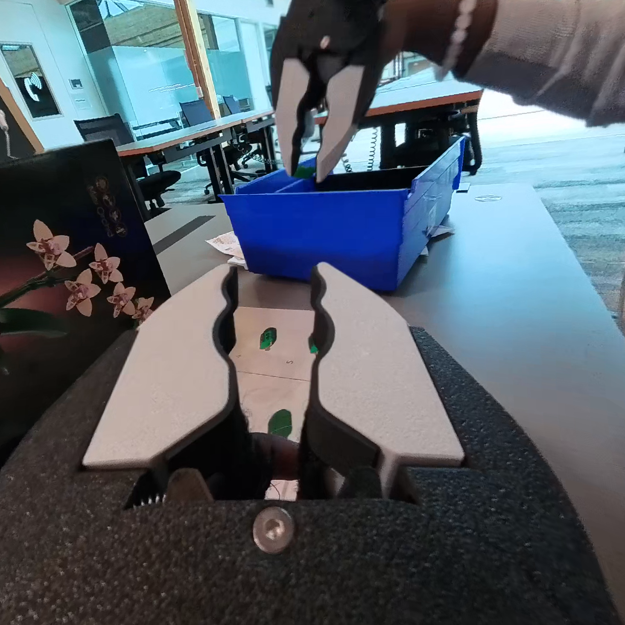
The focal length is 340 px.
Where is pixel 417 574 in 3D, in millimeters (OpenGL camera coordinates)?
(13, -34, -49)

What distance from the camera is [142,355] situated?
82mm

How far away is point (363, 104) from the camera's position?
10.70 inches

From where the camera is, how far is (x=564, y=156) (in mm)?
3082

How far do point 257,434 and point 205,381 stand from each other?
167 mm

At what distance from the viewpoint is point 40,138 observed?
153.02 inches

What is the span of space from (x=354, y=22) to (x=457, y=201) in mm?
380

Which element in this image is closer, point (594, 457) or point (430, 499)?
point (430, 499)

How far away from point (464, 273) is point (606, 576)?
26.9 centimetres

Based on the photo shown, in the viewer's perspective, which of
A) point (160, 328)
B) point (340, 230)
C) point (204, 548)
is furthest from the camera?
point (340, 230)

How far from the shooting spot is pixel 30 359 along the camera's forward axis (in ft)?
0.724

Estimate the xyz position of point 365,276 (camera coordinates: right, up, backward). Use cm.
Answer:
(5.1, 3.8, -35.5)

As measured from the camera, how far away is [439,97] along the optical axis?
1476 mm

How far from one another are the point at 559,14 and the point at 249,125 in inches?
135.13

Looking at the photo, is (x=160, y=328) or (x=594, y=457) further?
(x=594, y=457)

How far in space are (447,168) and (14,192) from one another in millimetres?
428

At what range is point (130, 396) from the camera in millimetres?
72

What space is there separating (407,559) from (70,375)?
28.4 centimetres

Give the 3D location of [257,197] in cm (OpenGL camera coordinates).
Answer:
(-6.0, 12.2, -35.1)

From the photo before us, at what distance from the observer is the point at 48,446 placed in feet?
0.202

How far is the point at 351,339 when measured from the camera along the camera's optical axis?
0.300 feet

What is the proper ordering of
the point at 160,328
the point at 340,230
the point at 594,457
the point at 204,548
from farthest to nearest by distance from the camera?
the point at 340,230 → the point at 594,457 → the point at 160,328 → the point at 204,548
